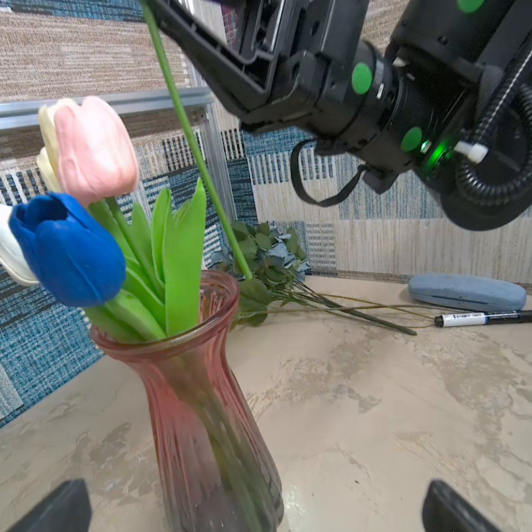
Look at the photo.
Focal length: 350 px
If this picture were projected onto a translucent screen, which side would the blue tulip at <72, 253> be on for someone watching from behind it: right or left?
Right.

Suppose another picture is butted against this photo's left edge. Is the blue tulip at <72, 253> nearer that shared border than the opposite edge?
Yes.

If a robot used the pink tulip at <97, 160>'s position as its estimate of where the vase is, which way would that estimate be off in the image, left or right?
Left.

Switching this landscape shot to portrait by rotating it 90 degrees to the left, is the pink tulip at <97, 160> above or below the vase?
Below.

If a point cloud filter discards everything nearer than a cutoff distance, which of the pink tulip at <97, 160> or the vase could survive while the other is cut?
The vase.

